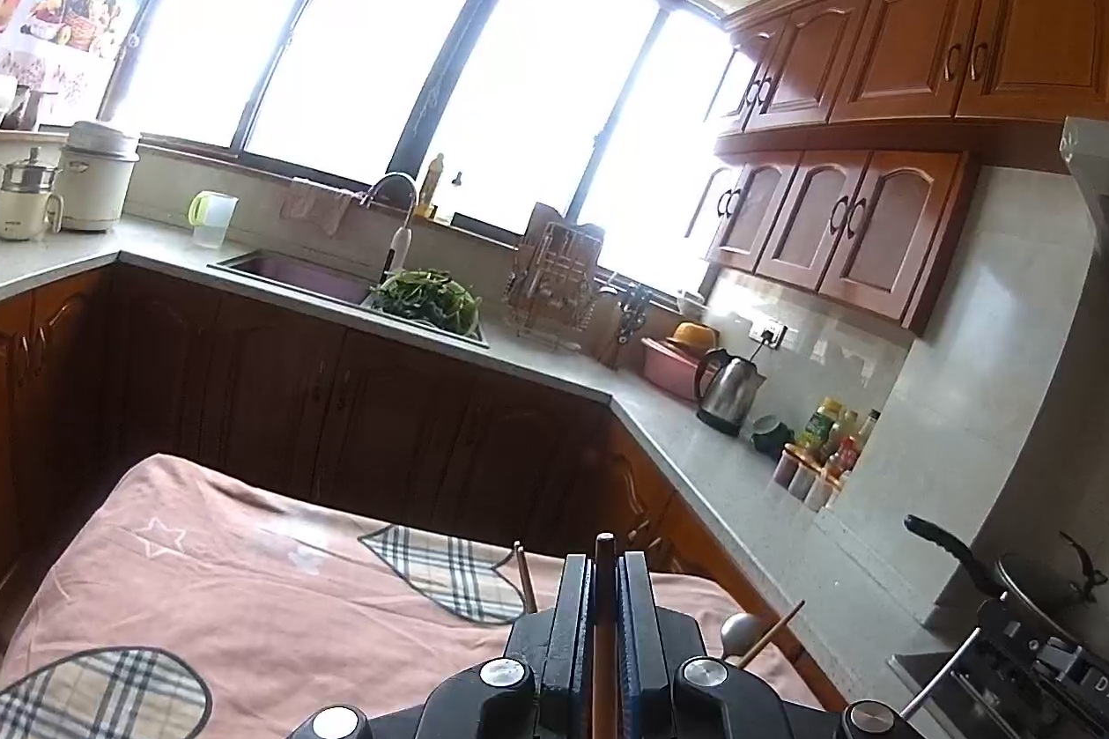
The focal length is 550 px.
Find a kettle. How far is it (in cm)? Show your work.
Pixel: (729, 395)
Endpoints: (694, 375), (751, 403)
Size in pixels = √((751 − 694)² + (403 − 375)²) = 64 px
Real size ≈ 19.7 cm
Distance from the camera = focal length × real size ÷ size in pixels = 550 × 19.7 ÷ 64 = 169.3 cm
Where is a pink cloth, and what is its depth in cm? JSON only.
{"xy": [264, 589], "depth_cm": 41.7}
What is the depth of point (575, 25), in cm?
169.2
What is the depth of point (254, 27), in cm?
130.6
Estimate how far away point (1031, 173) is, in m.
0.728
